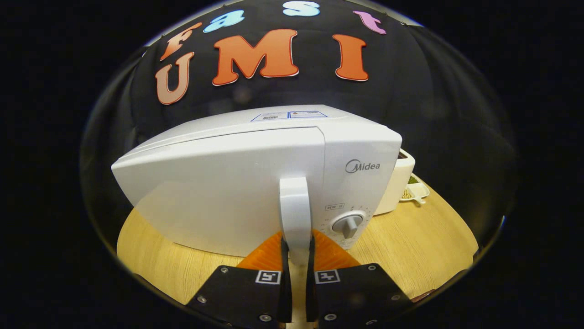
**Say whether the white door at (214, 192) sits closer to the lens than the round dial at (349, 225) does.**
Yes.

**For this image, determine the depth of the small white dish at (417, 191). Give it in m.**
0.340 m.

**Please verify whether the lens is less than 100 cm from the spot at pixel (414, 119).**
Yes.

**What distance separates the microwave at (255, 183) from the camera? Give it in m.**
0.117 m.

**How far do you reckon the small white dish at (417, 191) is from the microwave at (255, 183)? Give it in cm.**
46.3 cm.

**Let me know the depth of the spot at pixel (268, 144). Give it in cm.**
10.1 cm.

